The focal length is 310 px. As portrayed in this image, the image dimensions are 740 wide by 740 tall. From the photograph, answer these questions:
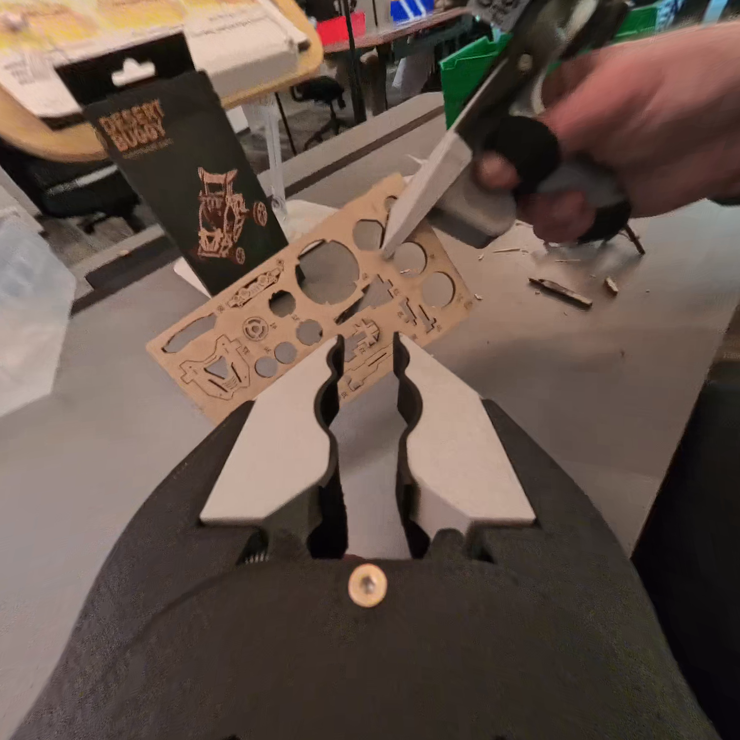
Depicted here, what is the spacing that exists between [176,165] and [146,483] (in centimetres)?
24.8

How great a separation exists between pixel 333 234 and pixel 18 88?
10.84 inches

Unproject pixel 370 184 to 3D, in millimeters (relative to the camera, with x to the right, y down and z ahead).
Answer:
(0, -304, 509)

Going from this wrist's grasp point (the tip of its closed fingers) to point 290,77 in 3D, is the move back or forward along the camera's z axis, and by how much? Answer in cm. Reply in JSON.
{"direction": "forward", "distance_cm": 18.8}

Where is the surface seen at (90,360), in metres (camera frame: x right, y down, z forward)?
(-0.300, -0.011, 0.333)

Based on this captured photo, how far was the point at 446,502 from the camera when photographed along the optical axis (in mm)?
65

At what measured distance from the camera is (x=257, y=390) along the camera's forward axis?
17.0cm

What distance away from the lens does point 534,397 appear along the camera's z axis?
0.213 m

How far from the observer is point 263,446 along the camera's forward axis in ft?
0.257

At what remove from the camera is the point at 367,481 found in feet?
0.642

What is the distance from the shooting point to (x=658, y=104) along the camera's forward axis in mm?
139

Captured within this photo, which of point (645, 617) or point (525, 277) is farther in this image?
point (525, 277)

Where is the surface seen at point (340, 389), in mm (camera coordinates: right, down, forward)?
(-17, 11, 176)

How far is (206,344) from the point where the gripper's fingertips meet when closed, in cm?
8.7

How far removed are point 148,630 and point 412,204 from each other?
176mm

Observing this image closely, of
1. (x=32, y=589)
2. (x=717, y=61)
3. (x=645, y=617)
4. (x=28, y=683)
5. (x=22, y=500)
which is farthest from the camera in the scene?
(x=22, y=500)

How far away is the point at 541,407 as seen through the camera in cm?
20.7

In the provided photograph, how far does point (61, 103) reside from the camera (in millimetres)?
234

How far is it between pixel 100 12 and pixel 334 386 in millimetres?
408

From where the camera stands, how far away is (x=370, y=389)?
0.791ft

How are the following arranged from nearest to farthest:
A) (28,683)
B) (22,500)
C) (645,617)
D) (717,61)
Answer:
(645,617), (717,61), (28,683), (22,500)

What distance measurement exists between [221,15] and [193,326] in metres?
0.313

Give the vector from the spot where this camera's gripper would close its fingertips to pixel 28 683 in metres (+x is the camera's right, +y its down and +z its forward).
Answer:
(-0.175, 0.176, 0.008)

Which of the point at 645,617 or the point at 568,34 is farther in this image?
the point at 568,34

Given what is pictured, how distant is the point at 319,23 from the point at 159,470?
302.0 centimetres

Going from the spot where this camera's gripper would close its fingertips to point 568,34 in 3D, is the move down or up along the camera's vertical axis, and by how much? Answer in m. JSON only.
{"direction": "up", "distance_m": 0.138}

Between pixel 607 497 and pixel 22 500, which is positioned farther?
pixel 22 500
